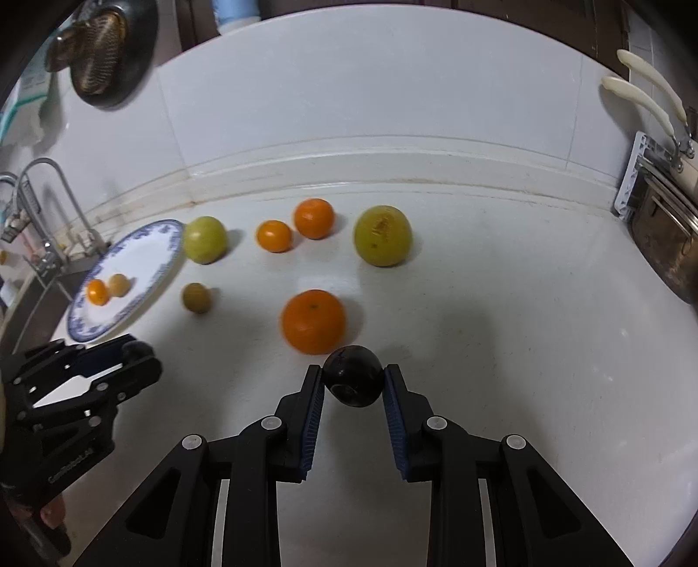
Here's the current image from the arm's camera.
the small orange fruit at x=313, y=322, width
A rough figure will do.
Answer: I'd estimate 0.04 m.
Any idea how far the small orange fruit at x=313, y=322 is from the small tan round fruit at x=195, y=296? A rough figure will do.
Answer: Somewhere around 0.12 m.
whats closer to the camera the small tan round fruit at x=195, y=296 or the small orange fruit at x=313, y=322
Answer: I'd say the small orange fruit.
